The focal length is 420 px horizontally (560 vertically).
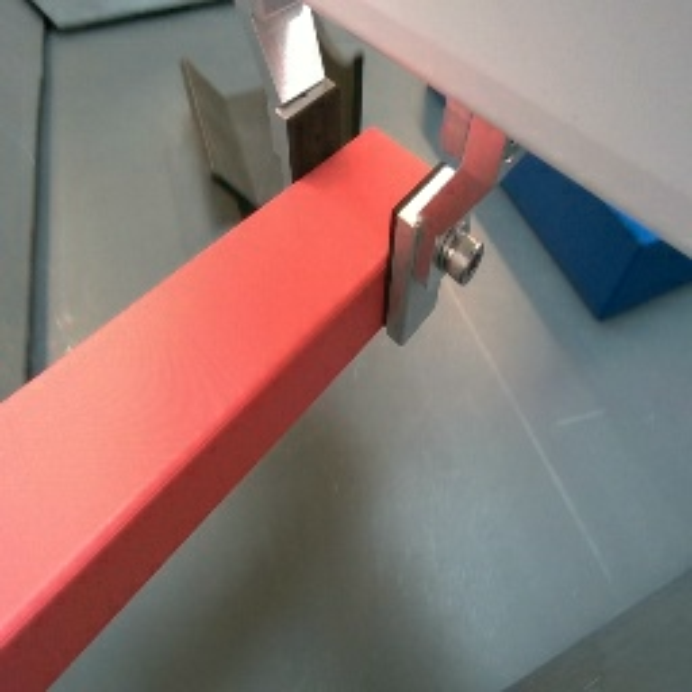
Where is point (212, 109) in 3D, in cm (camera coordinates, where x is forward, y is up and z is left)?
(32.4, 13.7, 9.7)

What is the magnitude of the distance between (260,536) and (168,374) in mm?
114

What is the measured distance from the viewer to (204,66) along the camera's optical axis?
1.314 feet

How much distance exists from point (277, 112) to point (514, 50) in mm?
91

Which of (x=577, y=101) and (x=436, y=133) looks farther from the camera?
(x=436, y=133)

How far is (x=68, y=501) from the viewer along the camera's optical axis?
3.54 inches

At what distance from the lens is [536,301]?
0.268 metres

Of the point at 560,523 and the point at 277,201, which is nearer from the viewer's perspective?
the point at 277,201

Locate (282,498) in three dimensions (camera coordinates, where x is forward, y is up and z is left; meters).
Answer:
(0.208, -0.057, 0.027)

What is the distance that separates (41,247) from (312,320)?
0.871 ft

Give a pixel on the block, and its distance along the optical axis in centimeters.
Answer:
(201, 406), 10.1 centimeters

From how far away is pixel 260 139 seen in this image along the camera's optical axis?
0.335 metres

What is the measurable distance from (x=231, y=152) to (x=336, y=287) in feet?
0.732

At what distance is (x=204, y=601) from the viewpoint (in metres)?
0.186

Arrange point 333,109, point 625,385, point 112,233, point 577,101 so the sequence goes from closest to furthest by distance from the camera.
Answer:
point 577,101, point 333,109, point 625,385, point 112,233

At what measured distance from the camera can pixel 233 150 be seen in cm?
31.6

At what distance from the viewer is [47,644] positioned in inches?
3.46

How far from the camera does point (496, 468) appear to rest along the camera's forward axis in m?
0.216
